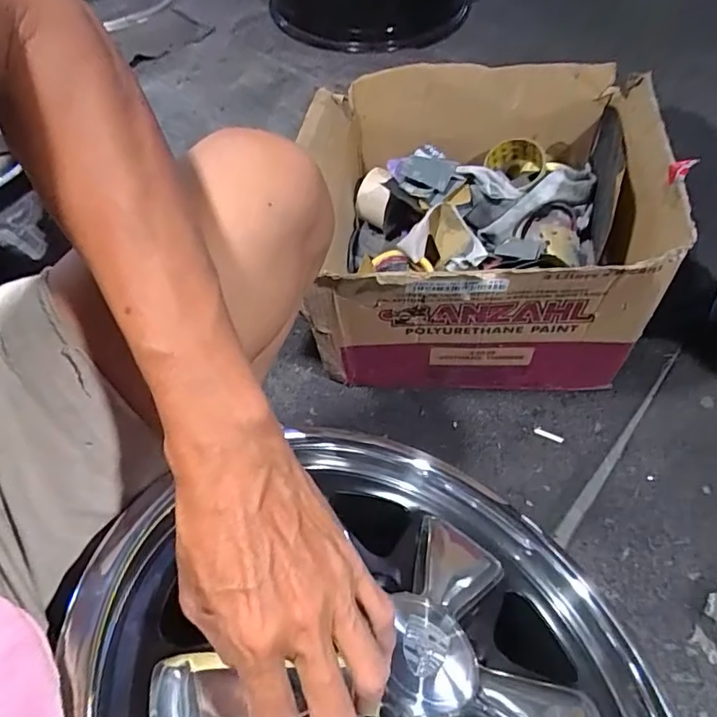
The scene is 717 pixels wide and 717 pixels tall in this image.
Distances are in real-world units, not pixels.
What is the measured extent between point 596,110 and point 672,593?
638 millimetres

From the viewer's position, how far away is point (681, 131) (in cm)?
125.9

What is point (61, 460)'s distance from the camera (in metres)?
0.315

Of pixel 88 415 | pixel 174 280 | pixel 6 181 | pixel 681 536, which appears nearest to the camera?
pixel 174 280

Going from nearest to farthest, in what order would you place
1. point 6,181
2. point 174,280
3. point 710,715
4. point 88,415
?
1. point 174,280
2. point 88,415
3. point 710,715
4. point 6,181

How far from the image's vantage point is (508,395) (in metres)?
0.712

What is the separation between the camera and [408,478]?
502 mm

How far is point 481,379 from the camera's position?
2.287 feet

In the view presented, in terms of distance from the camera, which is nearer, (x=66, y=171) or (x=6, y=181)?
(x=66, y=171)

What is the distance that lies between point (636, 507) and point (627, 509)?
0.012m

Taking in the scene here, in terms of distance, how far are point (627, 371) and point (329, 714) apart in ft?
2.073

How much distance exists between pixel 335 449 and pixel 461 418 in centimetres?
26.4

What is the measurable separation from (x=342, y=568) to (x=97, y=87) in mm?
259

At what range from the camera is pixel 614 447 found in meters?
0.669

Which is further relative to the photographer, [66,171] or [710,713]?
[710,713]

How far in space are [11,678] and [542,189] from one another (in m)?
0.711

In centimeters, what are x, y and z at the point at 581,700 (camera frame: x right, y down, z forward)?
(15.8, 24.2, 37.4)

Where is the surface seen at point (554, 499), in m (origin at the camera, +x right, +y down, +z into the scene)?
(0.235, 0.169, 0.635)

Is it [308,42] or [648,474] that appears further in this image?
[308,42]

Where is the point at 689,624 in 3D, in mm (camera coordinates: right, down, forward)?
(355, 285, 566)

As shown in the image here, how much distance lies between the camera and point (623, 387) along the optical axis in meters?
0.712

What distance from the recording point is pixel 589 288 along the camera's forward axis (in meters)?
0.537

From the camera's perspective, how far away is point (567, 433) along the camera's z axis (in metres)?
0.677
